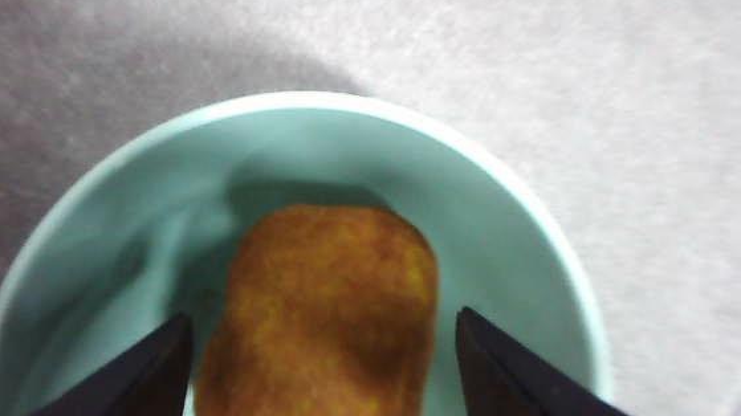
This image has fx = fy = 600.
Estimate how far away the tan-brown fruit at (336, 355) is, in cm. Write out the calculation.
Actual size ≈ 4.9 cm
Opposite edges: (213, 333), (427, 371)
Apparent size = √((427 - 213)² + (371 - 333)²) = 217 px
Depth = focal length × actual size / apparent size = 600 × 4.9 / 217 = 13.5 cm
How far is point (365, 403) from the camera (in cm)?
12.5
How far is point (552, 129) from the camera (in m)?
0.18
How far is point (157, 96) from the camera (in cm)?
17.0
